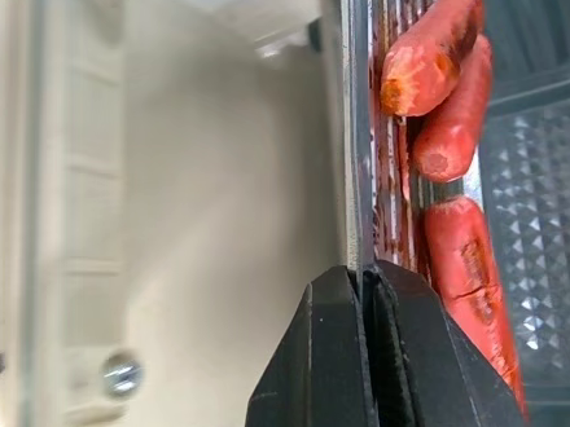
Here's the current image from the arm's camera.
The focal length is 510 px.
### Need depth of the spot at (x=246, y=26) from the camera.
0.28 meters.

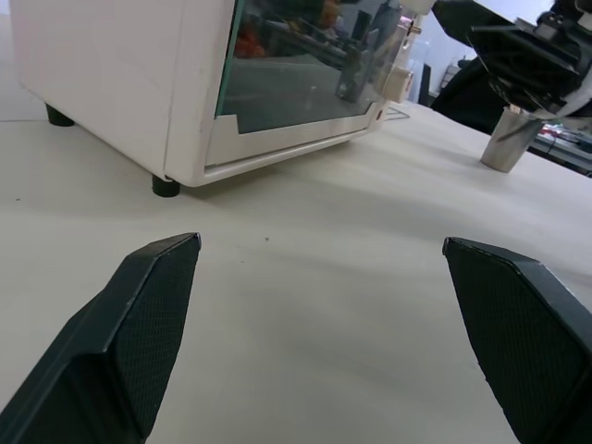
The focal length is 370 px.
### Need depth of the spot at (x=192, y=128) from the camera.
0.19 meters.

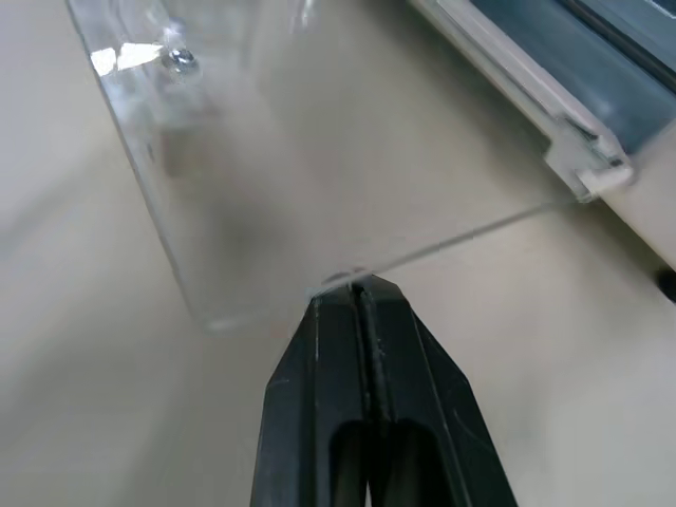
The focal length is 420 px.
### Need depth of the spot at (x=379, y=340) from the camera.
0.07 meters.

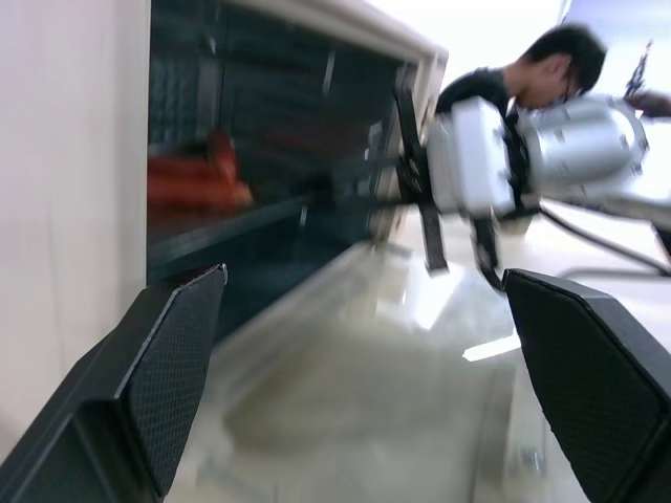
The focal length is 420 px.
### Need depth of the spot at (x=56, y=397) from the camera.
0.06 meters.

